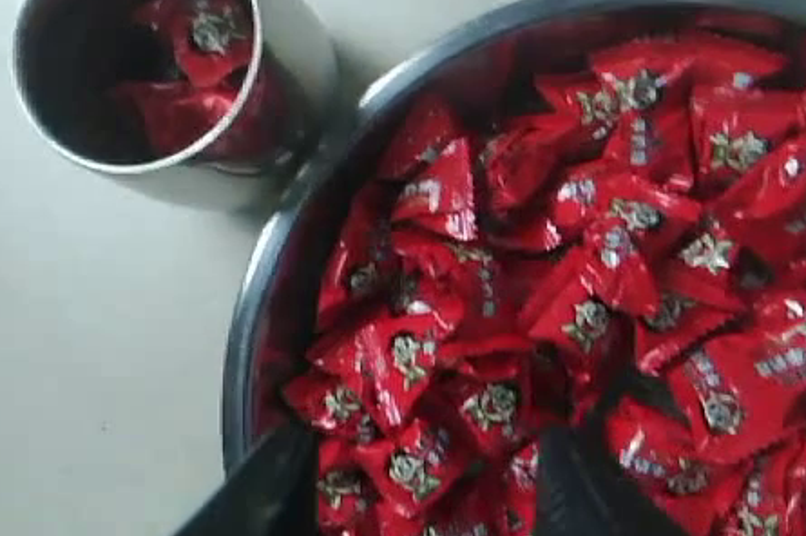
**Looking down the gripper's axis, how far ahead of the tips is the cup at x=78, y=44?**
148 mm.

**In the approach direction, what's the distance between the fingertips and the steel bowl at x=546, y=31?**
148 mm.

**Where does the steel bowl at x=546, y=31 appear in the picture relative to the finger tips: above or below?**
Above.

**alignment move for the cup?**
Left 94 mm / up 39 mm.

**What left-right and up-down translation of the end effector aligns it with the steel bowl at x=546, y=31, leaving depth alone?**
Right 33 mm / up 43 mm.

